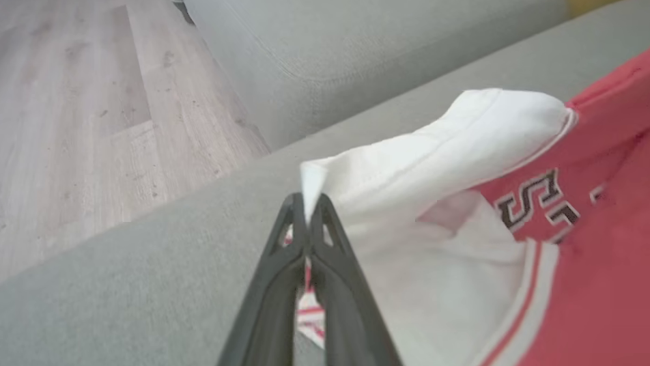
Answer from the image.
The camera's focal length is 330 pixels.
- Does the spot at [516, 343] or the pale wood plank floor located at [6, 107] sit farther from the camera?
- The pale wood plank floor located at [6, 107]
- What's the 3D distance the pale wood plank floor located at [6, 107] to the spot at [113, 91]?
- 454 mm
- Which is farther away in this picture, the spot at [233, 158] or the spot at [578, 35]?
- The spot at [233, 158]
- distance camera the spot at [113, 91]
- 1147 mm
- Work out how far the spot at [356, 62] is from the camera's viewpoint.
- 478 mm
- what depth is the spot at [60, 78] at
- 1263 mm
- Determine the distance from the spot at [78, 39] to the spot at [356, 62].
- 1676 mm
